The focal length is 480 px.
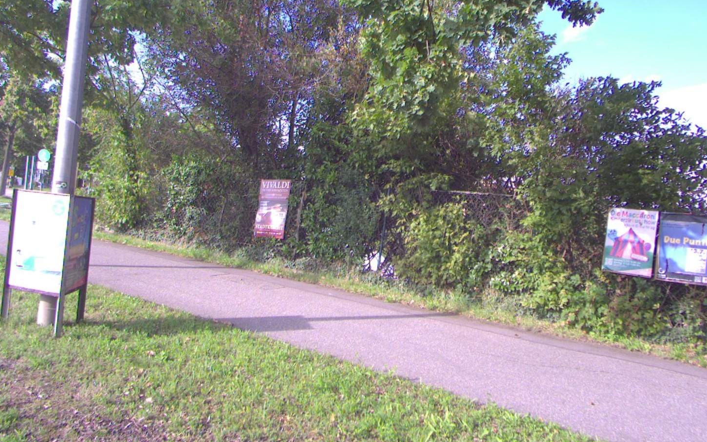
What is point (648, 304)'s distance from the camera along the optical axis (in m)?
6.21

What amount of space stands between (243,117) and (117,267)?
4.21 meters

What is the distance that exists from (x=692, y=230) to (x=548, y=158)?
80.2 inches

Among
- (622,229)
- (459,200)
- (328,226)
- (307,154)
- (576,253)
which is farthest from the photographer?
(307,154)

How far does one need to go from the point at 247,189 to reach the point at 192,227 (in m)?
1.79

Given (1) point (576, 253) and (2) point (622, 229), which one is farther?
(1) point (576, 253)

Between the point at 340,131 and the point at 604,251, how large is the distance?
514 cm

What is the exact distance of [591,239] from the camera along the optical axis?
785 cm

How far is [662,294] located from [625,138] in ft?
6.73

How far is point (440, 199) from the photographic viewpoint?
8.49m

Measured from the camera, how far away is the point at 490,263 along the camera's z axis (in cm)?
742

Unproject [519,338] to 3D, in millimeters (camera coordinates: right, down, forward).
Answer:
(2128, 1449, 6079)

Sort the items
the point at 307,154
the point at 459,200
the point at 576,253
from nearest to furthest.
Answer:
the point at 576,253, the point at 459,200, the point at 307,154

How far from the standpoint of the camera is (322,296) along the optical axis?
7.74 metres

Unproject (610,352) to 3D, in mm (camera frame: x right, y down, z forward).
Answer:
(3107, 1528, 5673)

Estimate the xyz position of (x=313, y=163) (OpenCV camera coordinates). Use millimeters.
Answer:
(-805, -1115, 9741)

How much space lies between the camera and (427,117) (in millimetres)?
4243

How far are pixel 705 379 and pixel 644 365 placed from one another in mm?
561

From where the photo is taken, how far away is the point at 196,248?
11.1 m

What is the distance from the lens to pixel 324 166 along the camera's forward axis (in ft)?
31.3

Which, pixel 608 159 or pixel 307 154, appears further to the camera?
pixel 307 154

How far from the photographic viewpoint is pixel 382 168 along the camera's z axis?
8.93 m

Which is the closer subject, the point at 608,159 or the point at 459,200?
the point at 608,159
